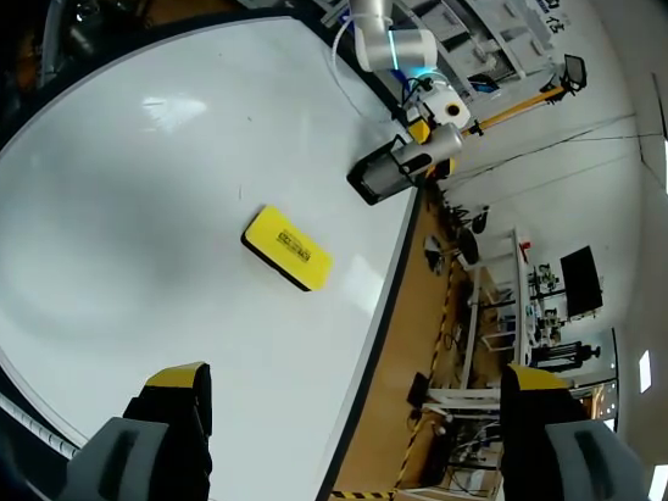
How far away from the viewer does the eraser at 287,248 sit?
Approx. 0.29 meters.
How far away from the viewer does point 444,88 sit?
Approx. 0.36 meters.
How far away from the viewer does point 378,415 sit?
Approx. 1.29 meters.
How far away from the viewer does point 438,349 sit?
Approx. 1.88 meters.
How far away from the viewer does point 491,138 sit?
Approx. 1.96 meters.
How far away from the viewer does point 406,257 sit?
Approx. 0.49 meters.
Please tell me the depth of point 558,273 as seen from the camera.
Approx. 2.60 meters.
